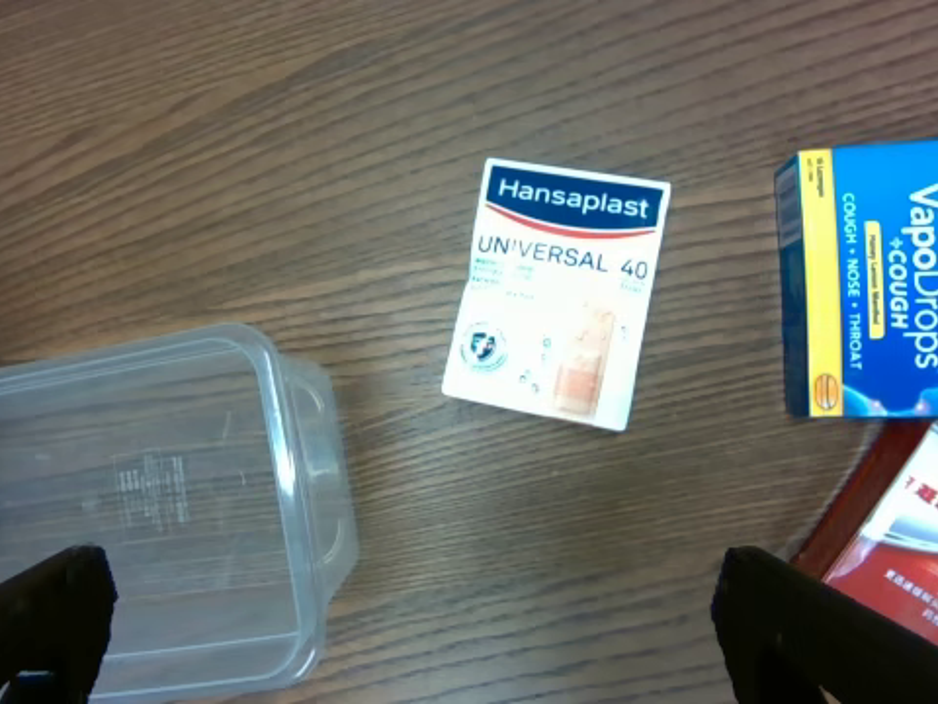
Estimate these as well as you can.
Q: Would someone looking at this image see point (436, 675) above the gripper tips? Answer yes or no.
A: No
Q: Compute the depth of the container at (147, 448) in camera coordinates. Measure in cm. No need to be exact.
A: Around 34 cm
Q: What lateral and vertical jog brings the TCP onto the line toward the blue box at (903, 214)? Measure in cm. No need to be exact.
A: Right: 20 cm and up: 2 cm
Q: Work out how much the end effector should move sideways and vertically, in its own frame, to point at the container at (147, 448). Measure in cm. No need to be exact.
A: Left: 14 cm and down: 12 cm
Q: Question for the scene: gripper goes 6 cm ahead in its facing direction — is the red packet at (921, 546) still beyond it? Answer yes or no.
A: Yes
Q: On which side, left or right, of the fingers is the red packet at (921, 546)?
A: Right
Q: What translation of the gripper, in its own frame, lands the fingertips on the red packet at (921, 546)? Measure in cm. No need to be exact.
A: Right: 20 cm, down: 10 cm and forward: 12 cm
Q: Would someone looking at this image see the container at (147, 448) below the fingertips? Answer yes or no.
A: No
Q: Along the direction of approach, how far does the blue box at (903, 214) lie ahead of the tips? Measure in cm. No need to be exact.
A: Around 18 cm
